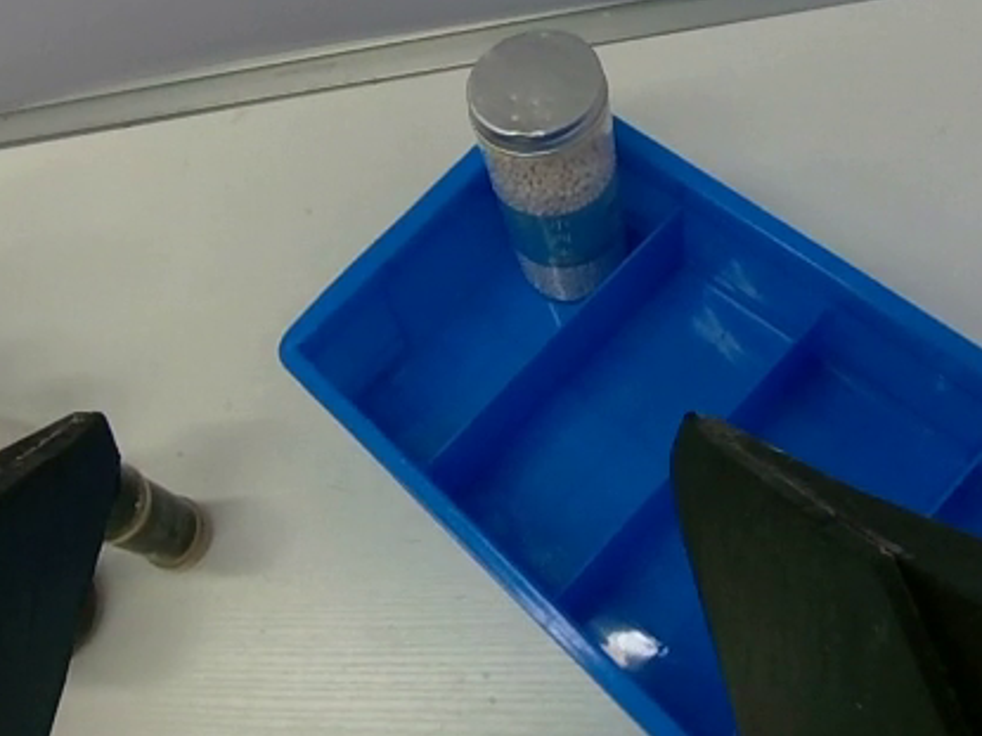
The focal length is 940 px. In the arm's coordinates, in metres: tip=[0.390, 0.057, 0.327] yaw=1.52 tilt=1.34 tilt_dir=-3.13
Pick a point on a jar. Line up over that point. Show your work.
Jar: pixel (540, 98)
Where the gripper would land: (560, 634)
Gap right in the picture ≈ 0.017 m (as if seen from straight overhead; perspective puts the point's pixel left of the landing spot)
Gap up in the picture ≈ 0.200 m
Picture right, in the arm's axes = (cos(yaw), sin(yaw)) = (cos(1.52), sin(1.52)) = (0.051, 0.999)
Picture up, in the arm's axes = (-sin(yaw), cos(yaw)) = (-0.999, 0.051)
Move = gap right × picture right + gap up × picture up = 0.017 × (0.051, 0.999) + 0.200 × (-0.999, 0.051) = (-0.199, 0.027) m
Target = tip + move = (0.390, 0.057) + (-0.199, 0.027) = (0.191, 0.084) m
Distance to move = √((-0.199)² + 0.027²) = 0.201 m
Lined up to begin with (within 0.02 m)? 0.201 ≥ 0.02, so no
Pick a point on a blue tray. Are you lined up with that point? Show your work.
Blue tray: pixel (524, 412)
Where the gripper would land: (560, 634)
Gap right in the picture ≈ -0.016 m
Gap up in the picture ≈ 0.113 m
Picture right, in the arm's axes = (cos(yaw), sin(yaw)) = (cos(1.52), sin(1.52)) = (0.051, 0.999)
Picture up, in the arm's axes = (-sin(yaw), cos(yaw)) = (-0.999, 0.051)
Move = gap right × picture right + gap up × picture up = -0.016 × (0.051, 0.999) + 0.113 × (-0.999, 0.051) = (-0.114, -0.010) m
Target = tip + move = (0.390, 0.057) + (-0.114, -0.010) = (0.276, 0.047) m
Distance to move = √((-0.114)² + (-0.010)²) = 0.114 m
Lined up (within 0.02 m)? 0.114 ≥ 0.02, so no
